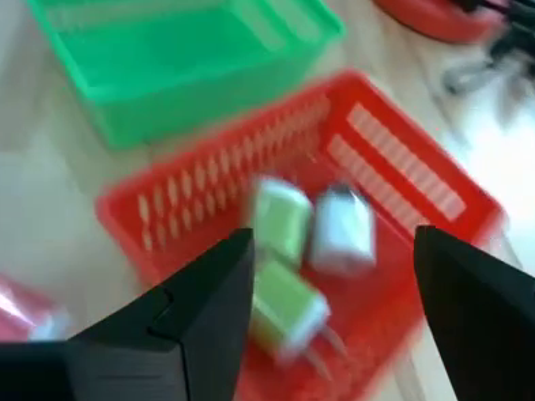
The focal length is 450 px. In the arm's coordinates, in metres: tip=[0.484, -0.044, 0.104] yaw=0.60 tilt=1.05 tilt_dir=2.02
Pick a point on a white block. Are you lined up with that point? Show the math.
White block: at (345, 230)
Where the gripper would land if lowered straight down: (263, 373)
Error right in the picture ≈ 0.030 m
Error up in the picture ≈ 0.058 m
Picture right, in the arm's axes = (cos(yaw), sin(yaw)) = (cos(0.60), sin(0.60)) = (0.825, 0.565)
Picture up, in the arm's axes = (-sin(yaw), cos(yaw)) = (-0.565, 0.825)
Move = error right * picture right + error up * picture up = 0.030 * (0.825, 0.565) + 0.058 * (-0.565, 0.825) = (-0.008, 0.065) m
New position = tip + move = (0.484, -0.044) + (-0.008, 0.065) = (0.476, 0.021) m
Distance to move = sqrt((-0.008)^2 + 0.065^2) = 0.065 m
Lined up (within 0.02 m)? 0.065 >= 0.02, so no
